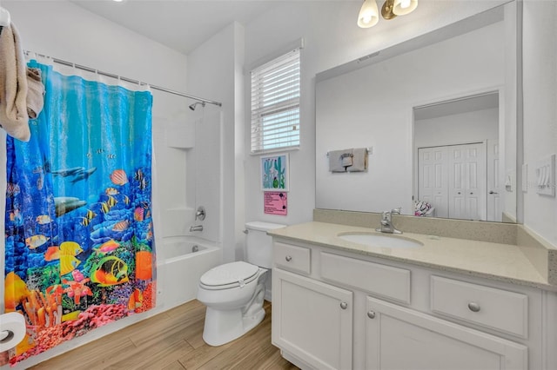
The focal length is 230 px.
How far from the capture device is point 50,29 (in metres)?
1.93

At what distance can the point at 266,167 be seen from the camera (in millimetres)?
2131

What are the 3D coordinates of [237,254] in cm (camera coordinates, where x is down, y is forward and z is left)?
(68, 227, 41)

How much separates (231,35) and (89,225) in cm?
209

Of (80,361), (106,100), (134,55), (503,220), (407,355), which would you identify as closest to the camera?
(407,355)

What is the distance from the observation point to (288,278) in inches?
53.3

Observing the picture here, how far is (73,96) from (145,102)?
456 mm

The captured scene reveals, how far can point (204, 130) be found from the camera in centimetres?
262

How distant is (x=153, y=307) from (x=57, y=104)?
1.62 meters

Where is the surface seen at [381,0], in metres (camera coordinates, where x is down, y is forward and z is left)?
(-1.20, 1.50, -0.67)

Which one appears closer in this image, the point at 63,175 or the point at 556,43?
the point at 556,43

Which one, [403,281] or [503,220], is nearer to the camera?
[403,281]

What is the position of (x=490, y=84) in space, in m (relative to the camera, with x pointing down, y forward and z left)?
(-0.51, 1.17, -1.07)

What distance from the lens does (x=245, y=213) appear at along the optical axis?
7.71ft

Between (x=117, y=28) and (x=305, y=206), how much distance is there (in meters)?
2.57

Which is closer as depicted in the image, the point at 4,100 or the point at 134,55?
the point at 4,100

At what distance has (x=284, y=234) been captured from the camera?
136 cm

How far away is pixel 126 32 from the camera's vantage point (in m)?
2.38

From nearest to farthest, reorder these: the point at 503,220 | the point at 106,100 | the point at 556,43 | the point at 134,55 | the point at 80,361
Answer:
the point at 556,43
the point at 503,220
the point at 80,361
the point at 106,100
the point at 134,55

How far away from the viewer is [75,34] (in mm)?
2064

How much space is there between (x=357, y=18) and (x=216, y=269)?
2.09 meters

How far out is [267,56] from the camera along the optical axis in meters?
2.11

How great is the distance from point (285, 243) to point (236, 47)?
6.58ft
